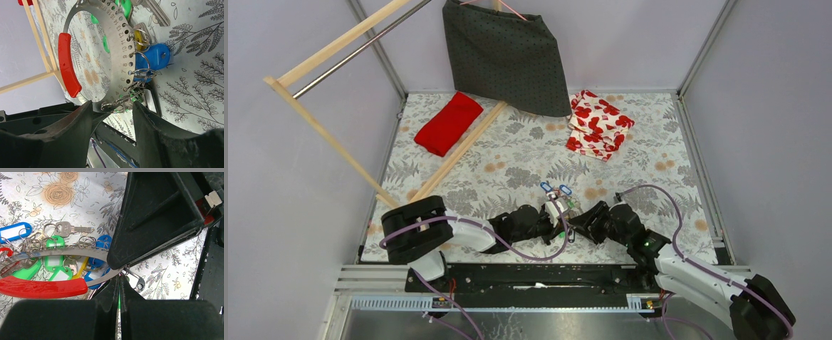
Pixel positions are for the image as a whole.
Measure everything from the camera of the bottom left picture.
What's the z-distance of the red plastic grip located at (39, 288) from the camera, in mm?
About 138 millimetres.

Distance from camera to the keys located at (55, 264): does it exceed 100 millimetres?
Yep.

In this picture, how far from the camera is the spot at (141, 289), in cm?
About 19.4 centimetres.

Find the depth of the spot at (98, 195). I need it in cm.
About 23.9 centimetres.

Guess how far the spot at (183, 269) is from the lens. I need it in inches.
About 8.2 inches.

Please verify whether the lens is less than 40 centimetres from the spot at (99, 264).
Yep.

